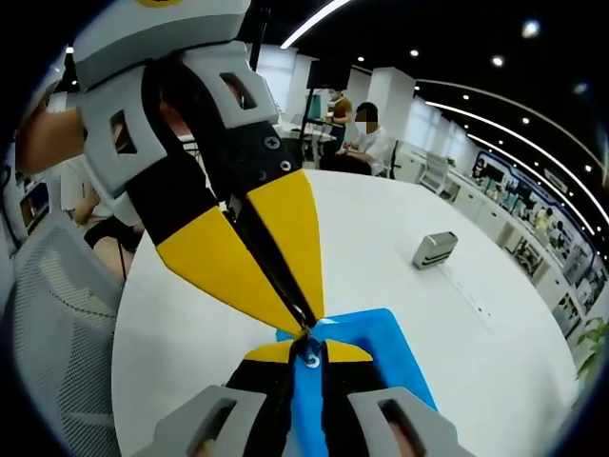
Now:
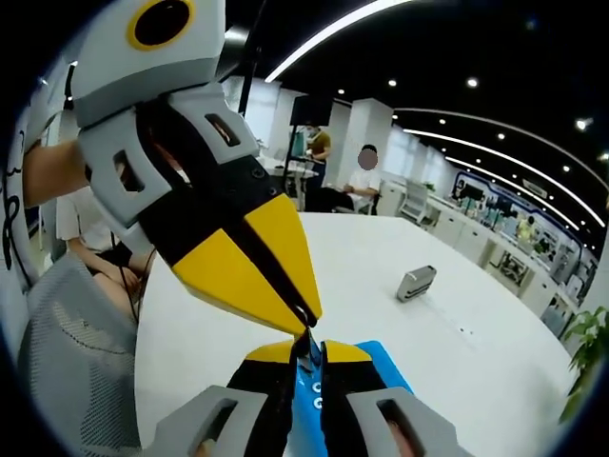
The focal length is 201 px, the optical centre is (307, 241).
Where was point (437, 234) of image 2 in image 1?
[456, 207]
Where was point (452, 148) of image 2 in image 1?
[475, 125]
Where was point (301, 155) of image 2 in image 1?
[318, 118]
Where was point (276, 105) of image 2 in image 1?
[293, 71]
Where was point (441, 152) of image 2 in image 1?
[463, 129]
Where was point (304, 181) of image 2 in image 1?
[322, 144]
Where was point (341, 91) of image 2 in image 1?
[360, 59]
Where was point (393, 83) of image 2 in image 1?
[415, 53]
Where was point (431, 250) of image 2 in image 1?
[451, 220]
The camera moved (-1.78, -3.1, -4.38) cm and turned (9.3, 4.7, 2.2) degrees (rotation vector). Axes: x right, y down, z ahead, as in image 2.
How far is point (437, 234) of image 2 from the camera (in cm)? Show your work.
Same point in image 1: (456, 207)
Lens distortion: too large to triangulate
Estimated depth ≈ 227.1 cm
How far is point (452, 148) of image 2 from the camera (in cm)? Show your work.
Same point in image 1: (475, 125)
Lens distortion: too large to triangulate
Estimated depth ≈ 419.8 cm
